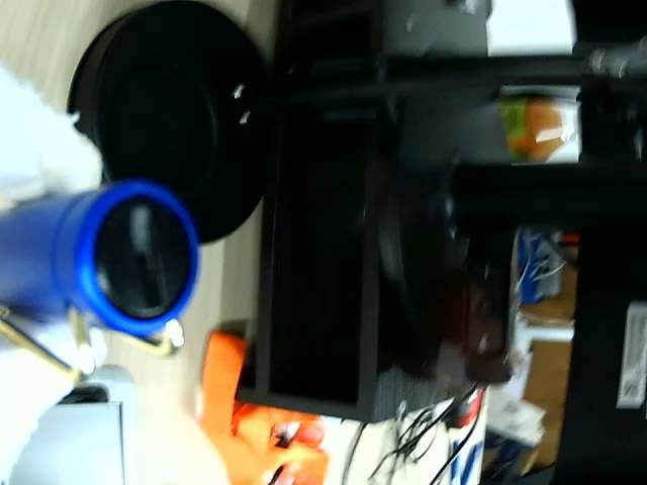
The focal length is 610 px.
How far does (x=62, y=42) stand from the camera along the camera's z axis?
0.761 ft

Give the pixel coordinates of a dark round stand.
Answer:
(172, 110)
